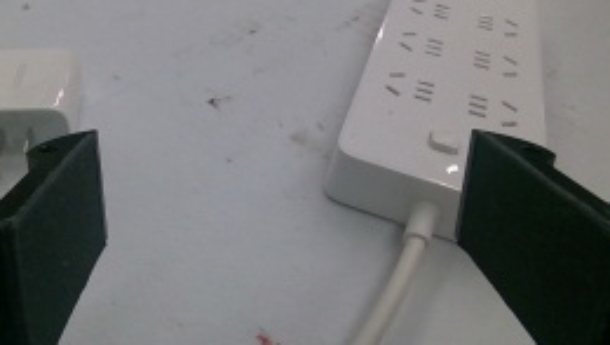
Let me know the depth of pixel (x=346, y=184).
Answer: 0.224 meters
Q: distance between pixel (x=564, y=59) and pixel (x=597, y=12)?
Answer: 0.087 meters
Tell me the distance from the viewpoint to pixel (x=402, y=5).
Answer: 0.310 meters
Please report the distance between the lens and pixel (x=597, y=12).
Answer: 0.405 meters
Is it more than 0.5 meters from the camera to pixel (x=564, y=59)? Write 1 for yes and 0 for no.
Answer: 0
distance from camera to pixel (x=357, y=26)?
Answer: 0.345 meters
